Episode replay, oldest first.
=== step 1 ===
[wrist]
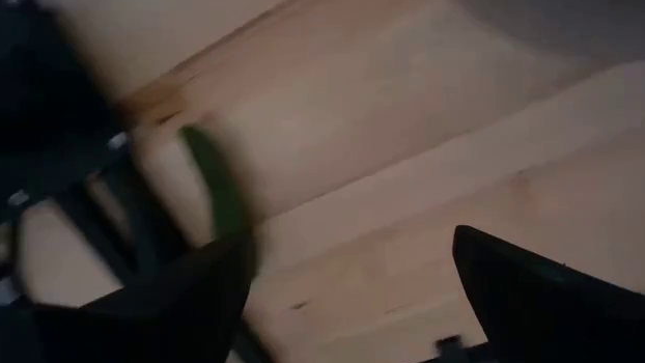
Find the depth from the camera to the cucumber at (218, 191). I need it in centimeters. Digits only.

27.3

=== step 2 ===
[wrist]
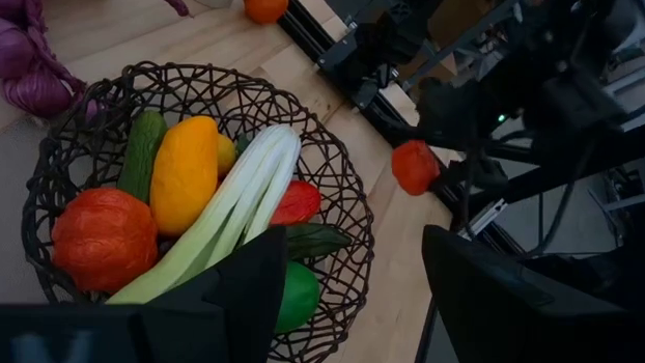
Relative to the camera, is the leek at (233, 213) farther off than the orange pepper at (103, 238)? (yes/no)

Yes.

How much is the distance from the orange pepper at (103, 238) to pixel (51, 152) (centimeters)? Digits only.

7.0

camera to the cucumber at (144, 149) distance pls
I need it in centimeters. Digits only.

32.1

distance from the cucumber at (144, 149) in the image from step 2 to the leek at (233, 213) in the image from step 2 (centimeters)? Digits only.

10.7

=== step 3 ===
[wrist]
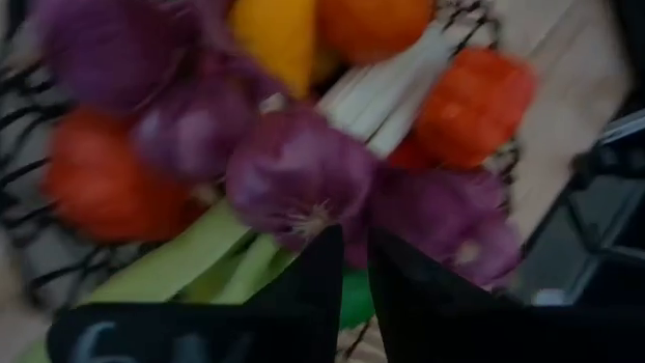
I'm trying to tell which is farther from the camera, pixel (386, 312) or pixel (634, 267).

pixel (634, 267)

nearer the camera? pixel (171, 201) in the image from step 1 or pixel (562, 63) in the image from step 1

pixel (562, 63) in the image from step 1

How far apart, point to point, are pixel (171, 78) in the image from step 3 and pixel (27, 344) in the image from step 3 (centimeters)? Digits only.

22.4

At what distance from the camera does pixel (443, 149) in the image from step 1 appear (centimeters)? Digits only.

25.3

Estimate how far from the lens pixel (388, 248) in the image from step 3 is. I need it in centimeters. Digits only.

8.6

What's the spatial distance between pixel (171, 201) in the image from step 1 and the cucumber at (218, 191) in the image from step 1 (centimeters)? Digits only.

5.0

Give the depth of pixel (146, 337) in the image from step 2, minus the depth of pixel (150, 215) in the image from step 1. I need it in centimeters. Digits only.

-23.4

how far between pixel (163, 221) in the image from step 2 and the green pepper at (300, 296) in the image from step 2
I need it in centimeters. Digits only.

14.4

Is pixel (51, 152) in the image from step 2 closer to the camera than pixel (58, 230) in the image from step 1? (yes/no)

Yes.

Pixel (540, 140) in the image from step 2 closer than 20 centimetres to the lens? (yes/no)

No.

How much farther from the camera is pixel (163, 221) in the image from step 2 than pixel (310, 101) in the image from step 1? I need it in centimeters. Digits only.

5.0

